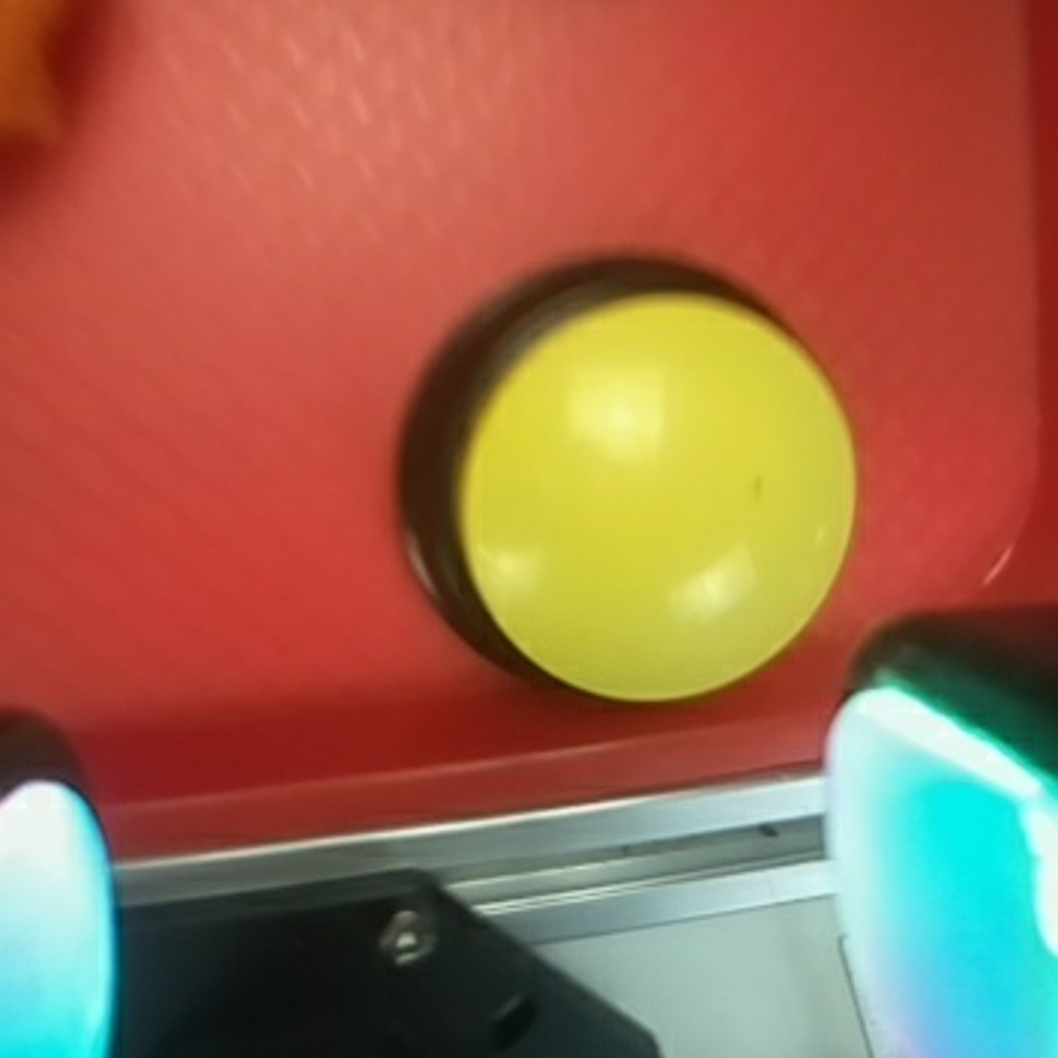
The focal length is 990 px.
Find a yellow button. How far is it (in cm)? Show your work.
Location: (660, 469)
Endpoints: (478, 586), (837, 406)
Span in the image = √((837 - 478)² + (586 - 406)²) = 402 px
Actual span ≈ 7.2 cm
Depth = focal length · actual span / span in the image = 990 · 7.2 / 402 = 17.7 cm
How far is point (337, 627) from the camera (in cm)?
20.0
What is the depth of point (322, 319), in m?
0.19
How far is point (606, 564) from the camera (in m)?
0.17
